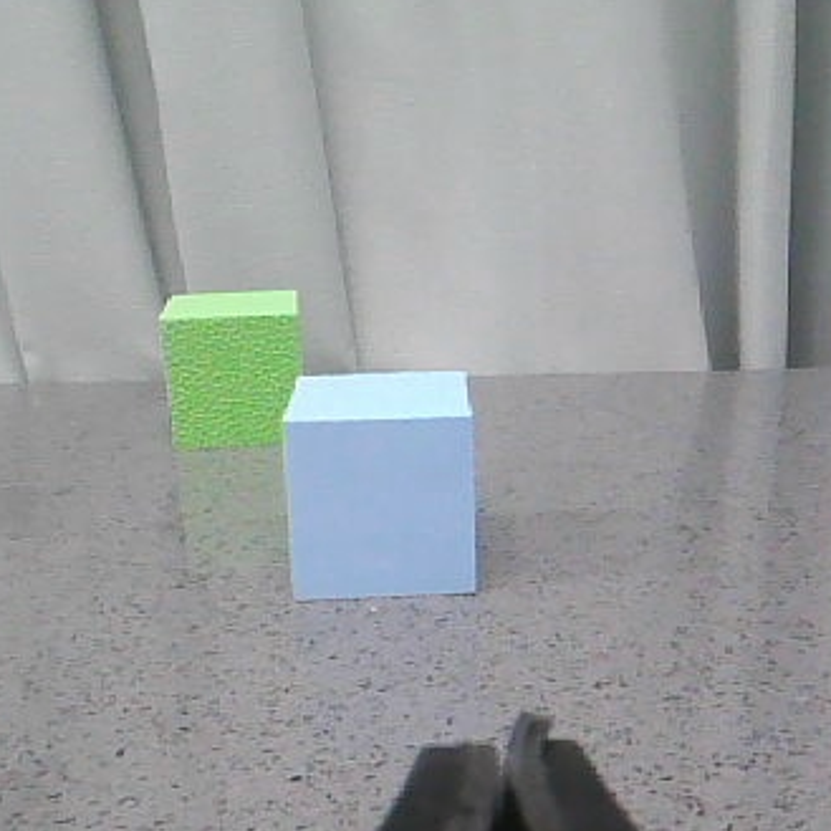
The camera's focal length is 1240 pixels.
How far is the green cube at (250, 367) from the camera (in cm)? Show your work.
Physical size ≈ 5.9 cm
Edges: (168, 372), (301, 365)
Apparent size = √((301 - 168)² + (372 - 365)²) = 133 px
Distance from the camera = focal length · physical size / apparent size = 1240 · 5.9 / 133 = 55.0 cm
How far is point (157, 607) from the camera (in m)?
0.40
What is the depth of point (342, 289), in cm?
67.7
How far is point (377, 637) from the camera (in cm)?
37.7
